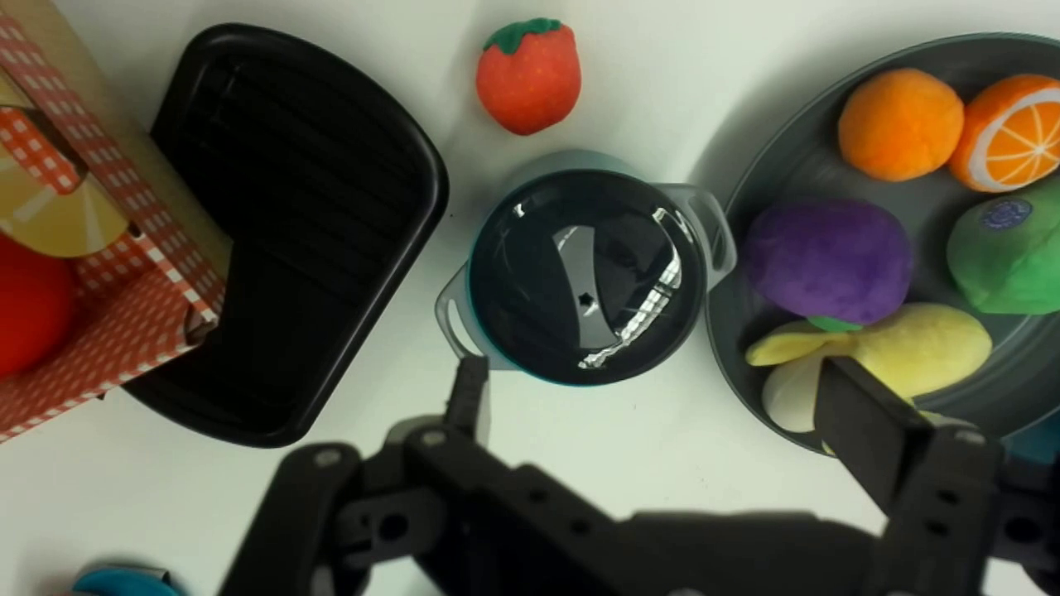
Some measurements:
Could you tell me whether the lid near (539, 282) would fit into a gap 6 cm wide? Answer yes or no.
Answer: No.
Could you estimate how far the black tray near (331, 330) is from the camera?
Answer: Looks like 40.0 cm.
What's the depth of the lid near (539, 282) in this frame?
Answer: Depth: 28.8 cm.
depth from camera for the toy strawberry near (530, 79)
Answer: Estimated at 29.5 cm.
